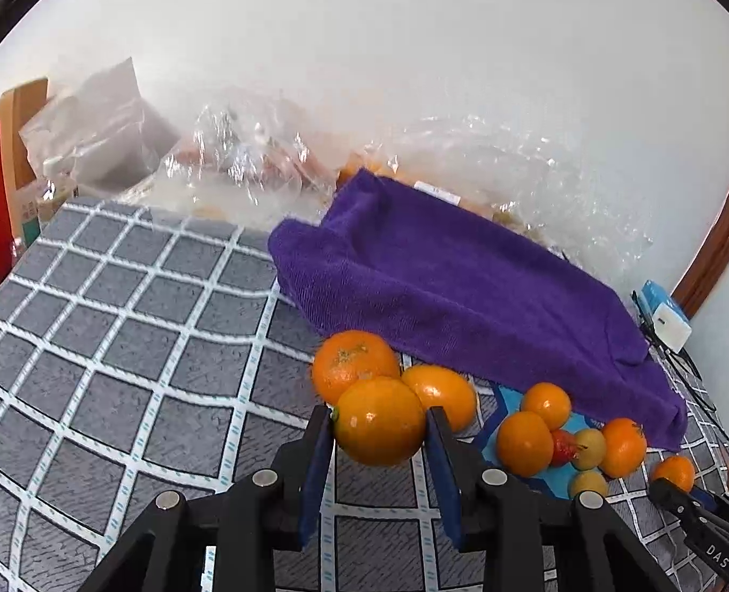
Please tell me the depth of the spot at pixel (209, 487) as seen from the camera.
10cm
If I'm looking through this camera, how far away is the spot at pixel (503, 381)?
19cm
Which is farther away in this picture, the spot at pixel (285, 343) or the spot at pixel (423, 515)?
The spot at pixel (285, 343)
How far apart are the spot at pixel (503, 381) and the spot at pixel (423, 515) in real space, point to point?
10cm
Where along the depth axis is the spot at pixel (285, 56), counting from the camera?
37cm
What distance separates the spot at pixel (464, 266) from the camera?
30cm
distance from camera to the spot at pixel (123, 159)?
34cm
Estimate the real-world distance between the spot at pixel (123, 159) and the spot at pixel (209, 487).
46cm
